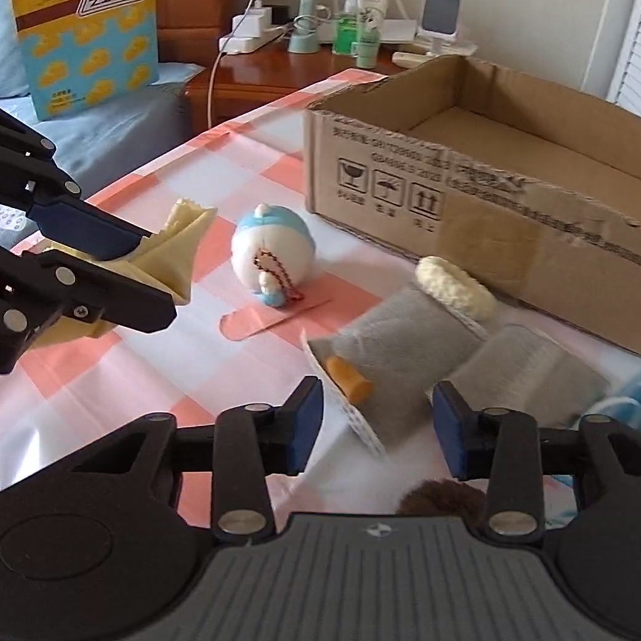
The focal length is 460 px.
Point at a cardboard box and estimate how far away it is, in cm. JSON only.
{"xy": [517, 205], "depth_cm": 21.9}
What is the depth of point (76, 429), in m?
0.169
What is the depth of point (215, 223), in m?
0.290
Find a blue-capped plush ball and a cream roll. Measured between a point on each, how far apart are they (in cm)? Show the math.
Blue-capped plush ball: pixel (274, 245), depth ≈ 22.0 cm
Cream roll: pixel (455, 286), depth ≈ 22.8 cm
Difference in the image plane ≈ 9.2 cm
Depth difference = 22.8 - 22.0 = 0.8 cm
Straight-line distance = √(difference in the image plane² + depth difference²) = √(9.2² + 0.8²) = 9.2 cm
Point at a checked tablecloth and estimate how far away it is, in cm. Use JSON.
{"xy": [86, 403], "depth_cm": 18.0}
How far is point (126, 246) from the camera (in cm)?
15.4
